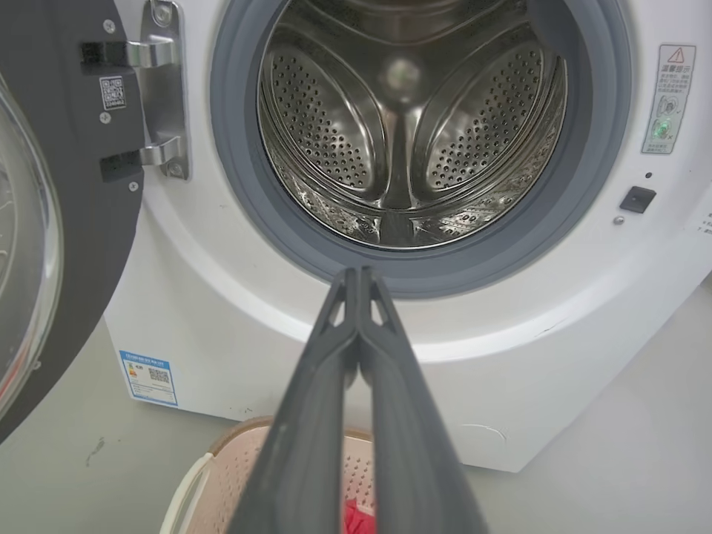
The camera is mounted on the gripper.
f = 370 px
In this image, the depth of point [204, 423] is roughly 57.2 cm.
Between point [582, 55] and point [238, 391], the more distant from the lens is point [238, 391].
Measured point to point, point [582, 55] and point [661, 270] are 20.9 cm apart.
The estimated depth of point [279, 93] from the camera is 67.4 cm.
